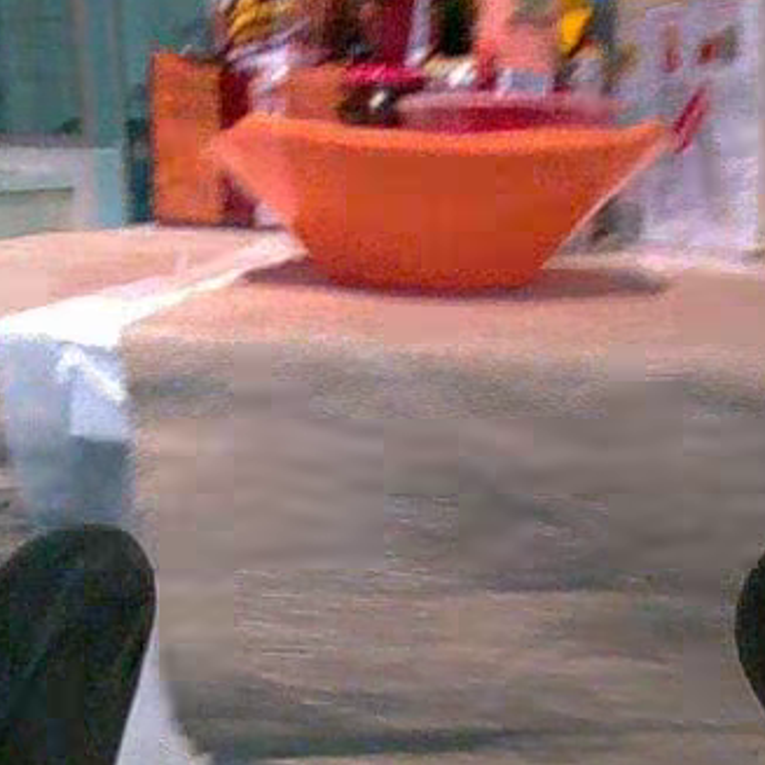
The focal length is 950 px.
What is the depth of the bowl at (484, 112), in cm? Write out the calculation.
True size ≈ 12.0 cm
Edges: (398, 112), (616, 112)
Size in pixels = 616 - 398 = 218 px
Distance from the camera = focal length * true size / size in pixels = 950 * 12.0 / 218 = 52.3 cm
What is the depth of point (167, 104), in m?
0.687
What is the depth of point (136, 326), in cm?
28.9
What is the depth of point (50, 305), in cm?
32.2
